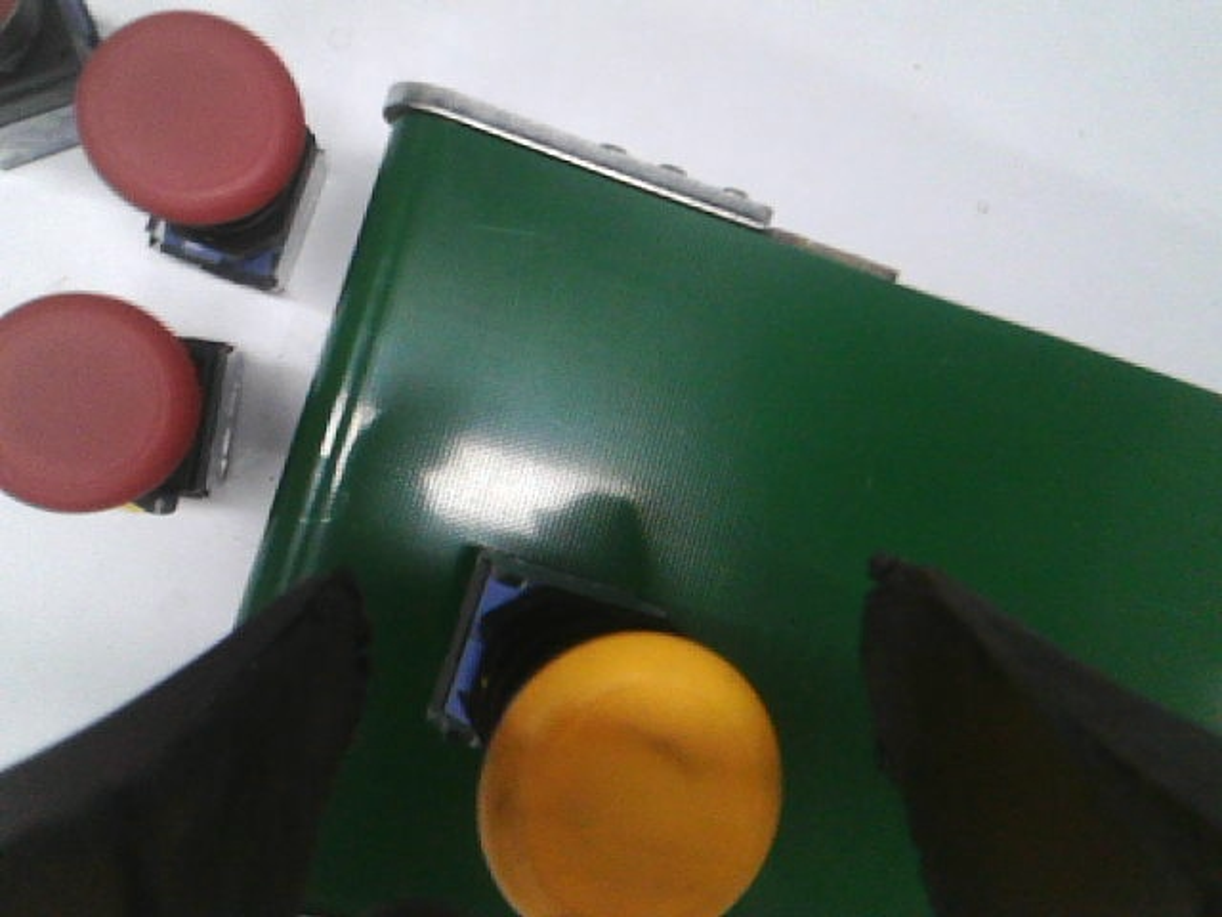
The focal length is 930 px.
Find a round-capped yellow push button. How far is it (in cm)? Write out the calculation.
Position in the image: (631, 782)
Endpoints: (482, 774), (779, 774)
Apparent span = 779 − 482 = 297 px
Physical span ≈ 3.8 cm
Depth = focal length × physical span ÷ apparent span = 930 × 3.8 ÷ 297 = 11.9 cm
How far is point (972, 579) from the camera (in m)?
0.21
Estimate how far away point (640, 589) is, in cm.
19.1
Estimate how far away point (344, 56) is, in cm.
24.6
